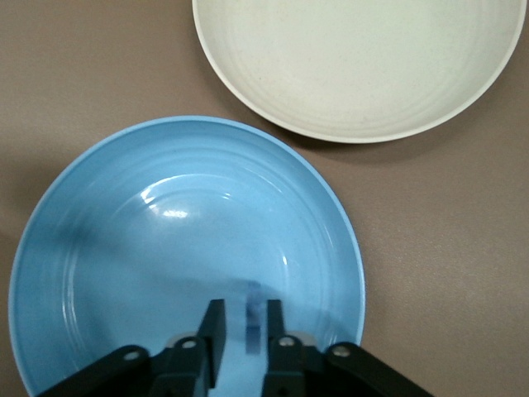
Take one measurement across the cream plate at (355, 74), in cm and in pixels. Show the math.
Real span ~ 16.4 cm
Edges: (215, 71), (501, 71)
Apparent span = 501 - 215 = 286 px
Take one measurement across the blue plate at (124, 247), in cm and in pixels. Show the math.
Real span ~ 19.4 cm
Edges: (15, 256), (360, 256)
Apparent span = 360 - 15 = 345 px
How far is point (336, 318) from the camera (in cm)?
18.0
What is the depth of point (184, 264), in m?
0.198
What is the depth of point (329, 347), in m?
0.112
